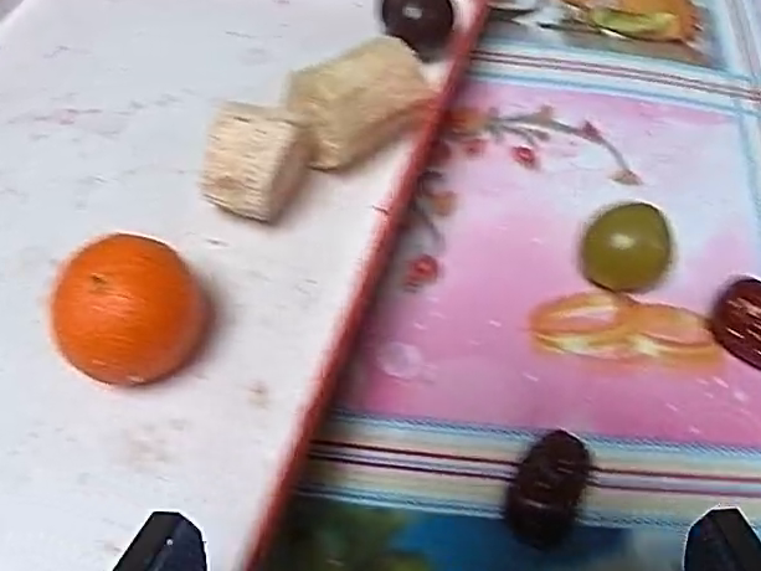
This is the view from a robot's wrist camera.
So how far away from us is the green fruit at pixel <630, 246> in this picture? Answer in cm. 19.6 centimetres, roughly.
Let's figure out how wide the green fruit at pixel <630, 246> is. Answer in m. 0.025 metres, roughly.
